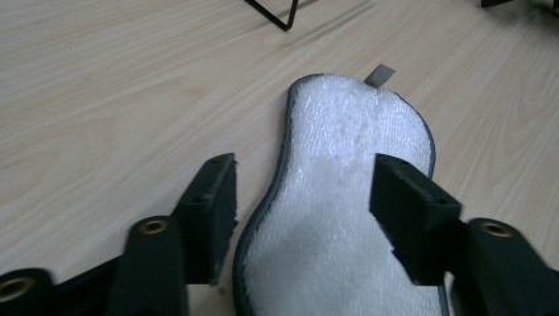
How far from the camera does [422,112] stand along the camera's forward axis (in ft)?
0.685

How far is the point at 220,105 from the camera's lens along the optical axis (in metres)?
0.175

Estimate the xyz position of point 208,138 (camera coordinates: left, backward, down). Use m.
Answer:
(0.040, -0.161, -0.011)

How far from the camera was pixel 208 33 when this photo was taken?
20.4cm

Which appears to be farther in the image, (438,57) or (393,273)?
(438,57)

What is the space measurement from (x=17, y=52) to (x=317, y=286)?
208mm

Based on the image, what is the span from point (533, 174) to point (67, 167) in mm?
288

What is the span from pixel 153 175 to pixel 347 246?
10.1 centimetres

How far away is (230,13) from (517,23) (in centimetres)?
31.6

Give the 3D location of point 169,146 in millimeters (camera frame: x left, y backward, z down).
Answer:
(59, -154, -6)

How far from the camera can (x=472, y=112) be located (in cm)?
22.0

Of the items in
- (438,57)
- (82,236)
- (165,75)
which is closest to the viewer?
(82,236)

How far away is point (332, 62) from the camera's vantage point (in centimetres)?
21.6

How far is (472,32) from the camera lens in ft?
0.933

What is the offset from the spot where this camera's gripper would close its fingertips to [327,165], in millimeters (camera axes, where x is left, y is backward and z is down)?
(-15, -36, -4)

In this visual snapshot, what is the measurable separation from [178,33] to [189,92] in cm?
5.5

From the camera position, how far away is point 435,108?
21.4cm

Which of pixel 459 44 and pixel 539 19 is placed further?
pixel 539 19

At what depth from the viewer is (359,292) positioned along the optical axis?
12.2 centimetres

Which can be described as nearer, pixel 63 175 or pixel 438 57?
pixel 63 175

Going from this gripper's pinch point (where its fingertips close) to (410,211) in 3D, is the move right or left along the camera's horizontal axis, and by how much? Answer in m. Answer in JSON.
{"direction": "right", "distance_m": 0.025}

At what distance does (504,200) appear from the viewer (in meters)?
0.183

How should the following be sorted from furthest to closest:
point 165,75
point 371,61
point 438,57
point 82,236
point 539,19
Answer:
point 539,19 > point 438,57 > point 371,61 > point 165,75 > point 82,236

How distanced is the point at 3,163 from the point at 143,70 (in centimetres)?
8.4

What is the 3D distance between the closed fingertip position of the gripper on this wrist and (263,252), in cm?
4.0

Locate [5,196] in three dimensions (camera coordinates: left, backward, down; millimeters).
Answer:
(121, -126, 17)

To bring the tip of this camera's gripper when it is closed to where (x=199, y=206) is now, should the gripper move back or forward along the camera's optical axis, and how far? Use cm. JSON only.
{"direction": "back", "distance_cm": 4.3}
